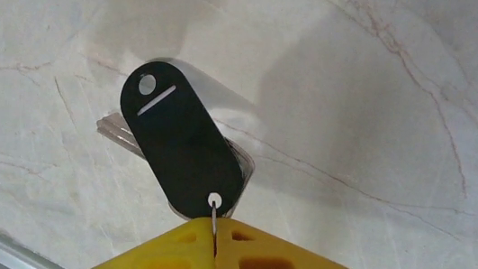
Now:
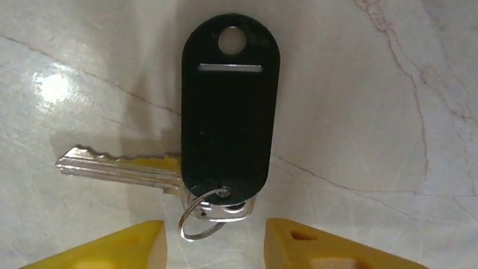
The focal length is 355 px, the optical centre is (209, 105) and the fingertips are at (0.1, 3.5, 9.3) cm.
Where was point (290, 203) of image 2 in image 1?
[326, 210]
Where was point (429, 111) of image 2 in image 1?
[457, 127]
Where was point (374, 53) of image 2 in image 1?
[391, 72]
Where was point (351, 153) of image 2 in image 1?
[380, 165]
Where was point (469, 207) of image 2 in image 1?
out of view
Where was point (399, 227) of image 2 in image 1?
[444, 247]
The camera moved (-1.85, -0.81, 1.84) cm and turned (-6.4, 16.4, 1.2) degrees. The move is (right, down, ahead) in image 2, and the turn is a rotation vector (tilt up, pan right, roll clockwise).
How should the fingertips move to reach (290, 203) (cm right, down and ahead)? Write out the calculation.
Same point in image 1: (326, 210)
Lens distortion: small
Without the rotation = (326, 210) rotated by (6.4, -16.4, -1.2) degrees = (220, 163)
Shift in x = 220 − 290 = -70 px
Pixels from centre = 220 − 209 = 11 px
Depth = (focal length × move right − pixels from centre × move ahead) / shift = (355 × (-1.85) − 11 × 1.84) / (-70) = (-656.75 − 20.24) / (-70) = -676.99 / (-70) = 9.7 cm
Right of the camera = (x − centre x) × depth / focal length = (290 − 209) × 9.7 / 355 = 2.2 cm
Down from the camera = (y − centre y) × depth / focal length = (203 − 105) × 9.7 / 355 = 2.7 cm
From the fingertips = (right, down, depth) − fingertips = (2.2, 2.7, 9.7) − (0.1, 3.5, 9.3) = (2.1, -0.8, 0.4) cm
Is that point where the fingertips would close? maybe
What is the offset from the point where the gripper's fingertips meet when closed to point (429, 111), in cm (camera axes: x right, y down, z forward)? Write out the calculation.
Same point in image 1: (457, 127)
Lens distortion: small
Without the rotation = (457, 127) rotated by (6.4, -16.4, -1.2) degrees = (328, 83)
Shift in x = 328 − 429 = -101 px
Pixels from centre = 328 − 209 = 119 px
Depth = (focal length × move right − pixels from centre × move ahead) / shift = (355 × (-1.85) − 119 × 1.84) / (-101) = (-656.75 − 218.96) / (-101) = -875.71 / (-101) = 8.7 cm
Right of the camera = (x − centre x) × depth / focal length = (429 − 209) × 8.7 / 355 = 5.4 cm
Down from the camera = (y − centre y) × depth / focal length = (111 − 105) × 8.7 / 355 = 0.1 cm
From the fingertips = (right, down, depth) − fingertips = (5.4, 0.1, 8.7) − (0.1, 3.5, 9.3) = (5.3, -3.4, -0.6) cm
Is that point where the fingertips would close? no
